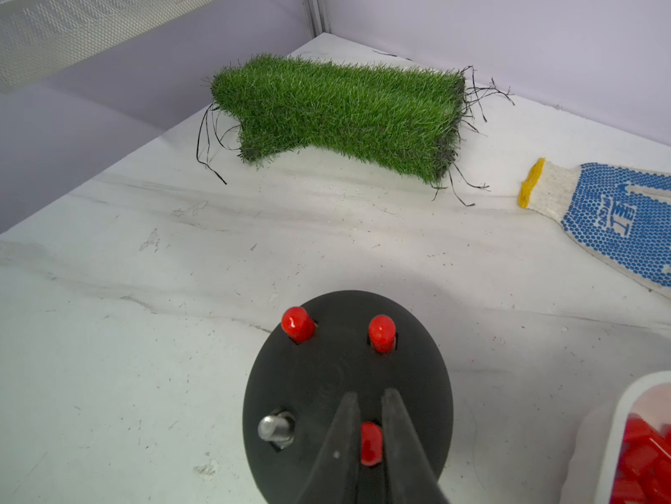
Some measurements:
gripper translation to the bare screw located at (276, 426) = 0.037 m to the left, 0.020 m down and 0.006 m forward
